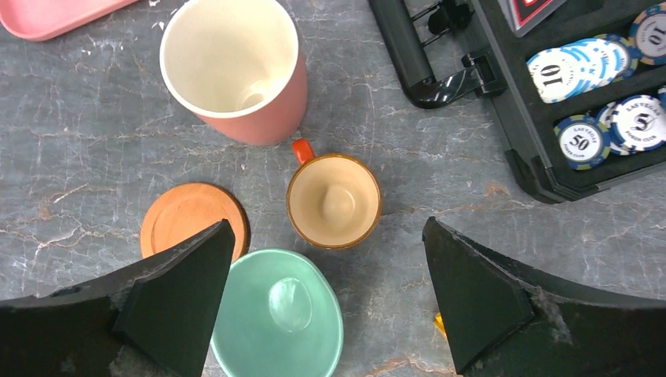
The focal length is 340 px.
Is the pink cup seen at (232,62) inside 100 mm of the manipulator's finger tips?
No
Is the teal cup seen at (276,339) inside 300 mm of the manipulator's finger tips?
Yes
Is the brown cup seen at (334,194) inside 300 mm of the manipulator's finger tips?
Yes
